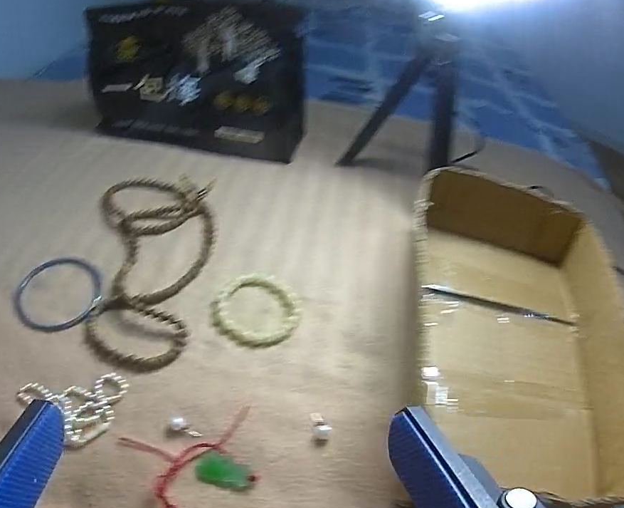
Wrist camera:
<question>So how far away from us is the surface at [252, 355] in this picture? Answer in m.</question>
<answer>Looks like 0.28m.</answer>
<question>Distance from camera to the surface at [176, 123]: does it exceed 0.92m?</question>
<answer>No.</answer>
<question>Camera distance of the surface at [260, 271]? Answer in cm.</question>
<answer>33cm, roughly.</answer>
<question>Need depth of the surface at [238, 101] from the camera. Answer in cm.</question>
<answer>Estimated at 42cm.</answer>
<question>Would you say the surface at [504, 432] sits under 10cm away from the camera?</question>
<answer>No.</answer>
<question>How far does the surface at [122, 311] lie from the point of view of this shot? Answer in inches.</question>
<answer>Roughly 11in.</answer>
